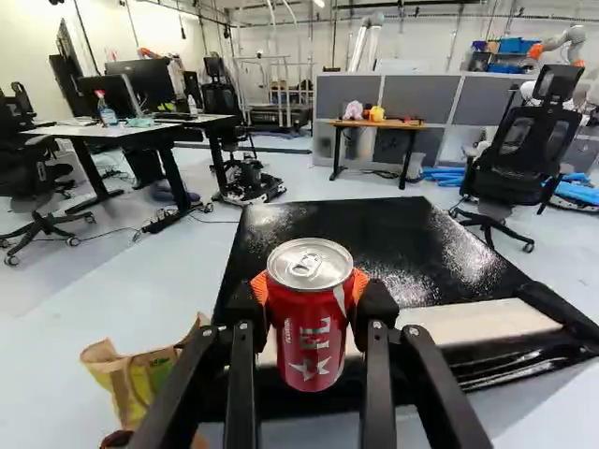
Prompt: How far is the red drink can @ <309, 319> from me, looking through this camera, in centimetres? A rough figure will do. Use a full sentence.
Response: The red drink can @ <309, 319> has a depth from the camera of 14cm.

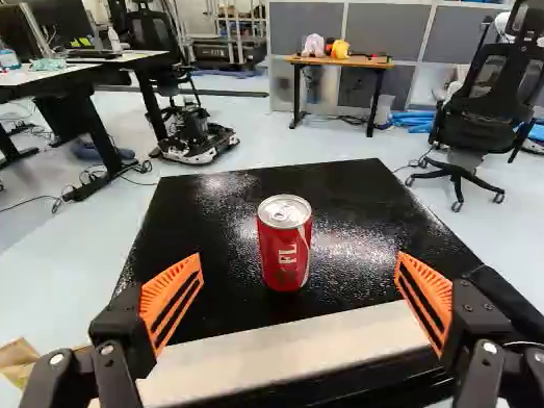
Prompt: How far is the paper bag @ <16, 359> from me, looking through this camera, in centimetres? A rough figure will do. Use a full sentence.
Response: The paper bag @ <16, 359> has a depth from the camera of 73cm.

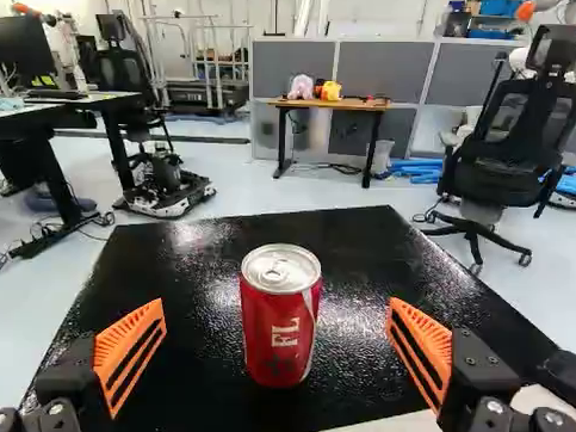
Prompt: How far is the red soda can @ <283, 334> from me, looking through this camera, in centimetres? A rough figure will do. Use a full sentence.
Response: The red soda can @ <283, 334> has a depth from the camera of 19cm.

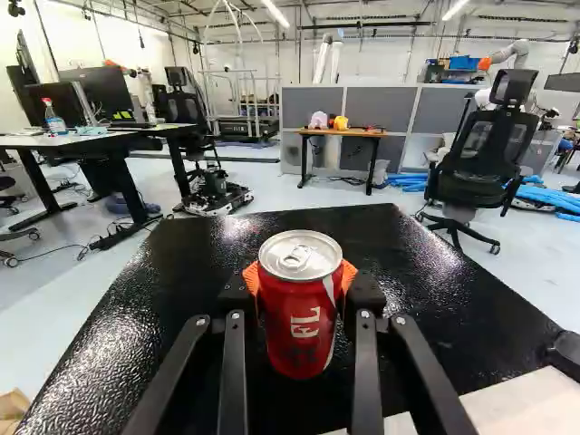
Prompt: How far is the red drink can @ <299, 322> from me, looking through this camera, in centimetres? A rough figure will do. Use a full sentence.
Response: The red drink can @ <299, 322> has a depth from the camera of 14cm.

